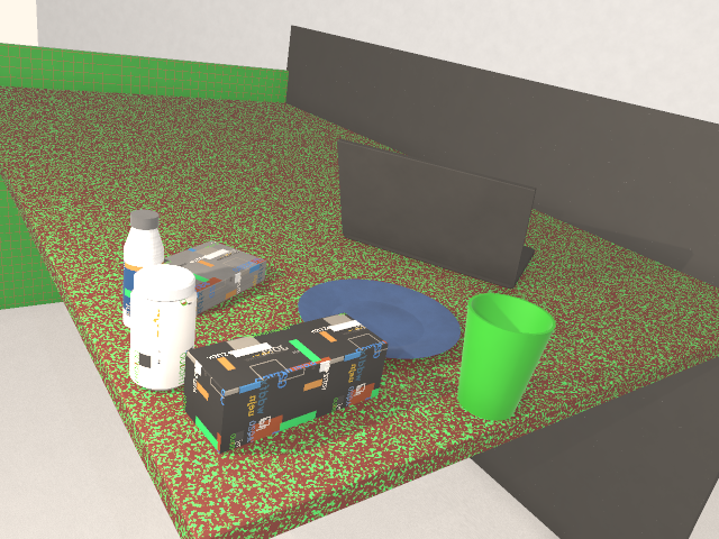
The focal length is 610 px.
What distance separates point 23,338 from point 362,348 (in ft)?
5.723

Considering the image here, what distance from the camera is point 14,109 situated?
158.7cm

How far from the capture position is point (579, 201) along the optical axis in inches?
54.64

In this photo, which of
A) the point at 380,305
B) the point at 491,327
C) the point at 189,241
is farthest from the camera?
the point at 189,241

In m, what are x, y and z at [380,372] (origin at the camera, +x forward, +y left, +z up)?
(0.640, -0.022, -0.108)

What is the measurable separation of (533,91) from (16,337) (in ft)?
5.683

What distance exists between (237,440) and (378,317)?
31.8cm

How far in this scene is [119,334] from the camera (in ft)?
2.251

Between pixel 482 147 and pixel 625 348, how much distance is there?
2.838 feet

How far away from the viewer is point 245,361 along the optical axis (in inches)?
21.90

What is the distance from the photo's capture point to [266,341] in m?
0.593

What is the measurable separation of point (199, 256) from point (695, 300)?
2.815 ft

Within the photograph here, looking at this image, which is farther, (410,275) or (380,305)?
(410,275)

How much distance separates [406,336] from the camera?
78.0 cm

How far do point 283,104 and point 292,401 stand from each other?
1949mm

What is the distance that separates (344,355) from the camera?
593 millimetres

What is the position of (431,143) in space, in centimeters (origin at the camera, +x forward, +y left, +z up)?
(175.7, -20.9, 36.5)

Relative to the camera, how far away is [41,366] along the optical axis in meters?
1.844

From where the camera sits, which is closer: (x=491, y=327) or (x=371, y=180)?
(x=491, y=327)

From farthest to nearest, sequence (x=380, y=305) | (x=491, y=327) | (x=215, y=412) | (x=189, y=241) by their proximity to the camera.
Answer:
1. (x=189, y=241)
2. (x=380, y=305)
3. (x=491, y=327)
4. (x=215, y=412)

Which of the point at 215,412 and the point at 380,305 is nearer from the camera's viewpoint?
the point at 215,412

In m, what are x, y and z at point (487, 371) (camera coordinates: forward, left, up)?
(0.620, -0.130, -0.104)

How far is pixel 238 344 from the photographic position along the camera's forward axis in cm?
58.1
